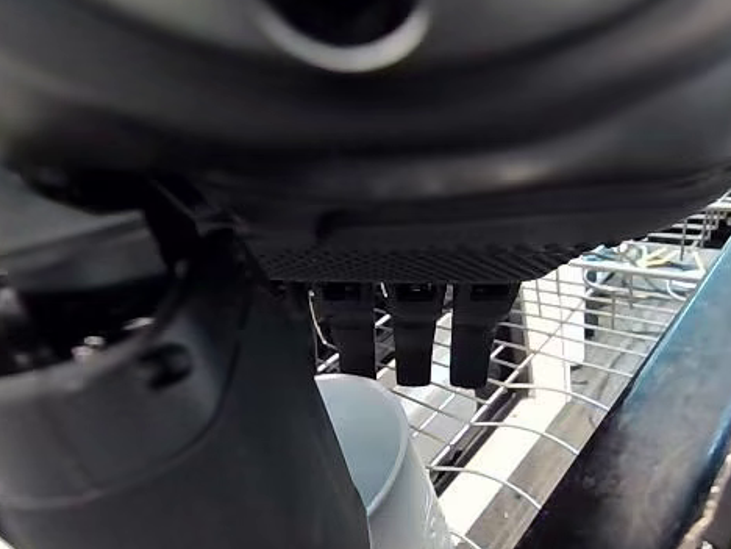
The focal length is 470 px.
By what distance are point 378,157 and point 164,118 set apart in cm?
2.2

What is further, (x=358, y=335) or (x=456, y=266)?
(x=358, y=335)

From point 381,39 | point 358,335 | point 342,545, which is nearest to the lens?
point 381,39

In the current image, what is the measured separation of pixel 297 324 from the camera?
6.8cm

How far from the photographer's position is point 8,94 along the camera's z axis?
4.9cm

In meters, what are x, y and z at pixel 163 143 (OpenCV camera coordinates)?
(-0.021, -0.013, 0.053)

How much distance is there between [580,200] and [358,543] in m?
0.06

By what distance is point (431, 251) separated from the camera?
75 mm

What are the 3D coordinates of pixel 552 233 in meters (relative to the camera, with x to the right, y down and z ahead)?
(0.026, -0.006, 0.065)

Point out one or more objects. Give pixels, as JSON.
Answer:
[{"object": "wire rack", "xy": [566, 352]}]

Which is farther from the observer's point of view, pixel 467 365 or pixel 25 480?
pixel 467 365

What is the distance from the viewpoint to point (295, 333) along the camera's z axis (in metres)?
0.07

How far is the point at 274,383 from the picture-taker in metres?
0.06

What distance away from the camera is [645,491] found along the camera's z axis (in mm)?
90

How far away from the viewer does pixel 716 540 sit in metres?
0.10

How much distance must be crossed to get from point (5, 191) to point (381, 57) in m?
0.04

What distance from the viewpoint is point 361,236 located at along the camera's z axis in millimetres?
65
